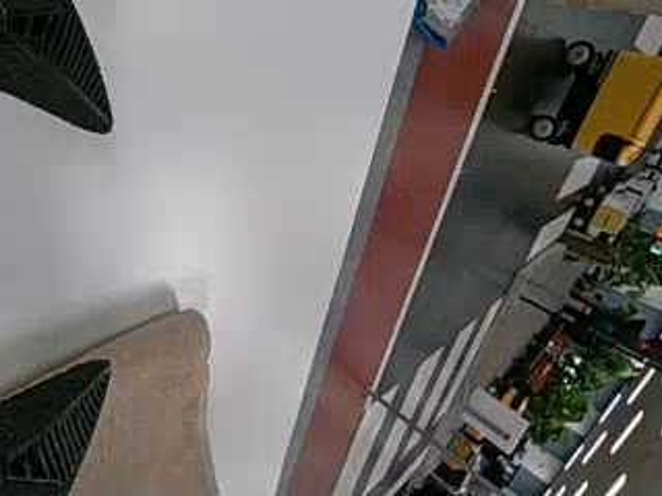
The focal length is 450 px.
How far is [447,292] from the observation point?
12.987 ft

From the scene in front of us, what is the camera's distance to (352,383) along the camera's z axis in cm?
321.4

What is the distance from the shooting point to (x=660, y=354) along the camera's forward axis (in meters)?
5.740

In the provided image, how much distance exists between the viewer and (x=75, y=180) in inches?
9.17

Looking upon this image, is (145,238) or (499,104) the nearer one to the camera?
(145,238)

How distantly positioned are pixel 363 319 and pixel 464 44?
163.4cm

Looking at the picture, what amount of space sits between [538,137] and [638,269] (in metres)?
5.523

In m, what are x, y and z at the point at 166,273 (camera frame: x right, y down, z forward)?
(-0.120, 0.019, 0.315)

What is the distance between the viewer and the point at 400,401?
442.0cm

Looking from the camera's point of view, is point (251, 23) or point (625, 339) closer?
point (251, 23)

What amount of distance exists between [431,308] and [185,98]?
3705 mm

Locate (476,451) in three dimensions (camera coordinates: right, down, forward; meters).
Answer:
(2.308, 3.260, 7.377)

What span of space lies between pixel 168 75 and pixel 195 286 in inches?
6.41

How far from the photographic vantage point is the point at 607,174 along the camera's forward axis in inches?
295.46

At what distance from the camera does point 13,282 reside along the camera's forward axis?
231 millimetres

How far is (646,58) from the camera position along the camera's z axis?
3210mm

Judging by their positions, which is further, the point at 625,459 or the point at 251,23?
the point at 625,459

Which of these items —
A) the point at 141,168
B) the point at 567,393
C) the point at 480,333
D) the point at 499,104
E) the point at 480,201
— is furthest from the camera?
the point at 567,393

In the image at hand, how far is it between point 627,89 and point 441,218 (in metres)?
1.590

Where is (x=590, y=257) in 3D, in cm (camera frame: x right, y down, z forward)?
(413.0, 14.8, 754.3)

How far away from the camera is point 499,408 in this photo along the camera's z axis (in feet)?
22.559

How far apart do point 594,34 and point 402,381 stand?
3317mm

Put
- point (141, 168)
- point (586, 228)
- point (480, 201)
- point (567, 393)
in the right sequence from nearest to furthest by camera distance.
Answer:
1. point (141, 168)
2. point (480, 201)
3. point (586, 228)
4. point (567, 393)
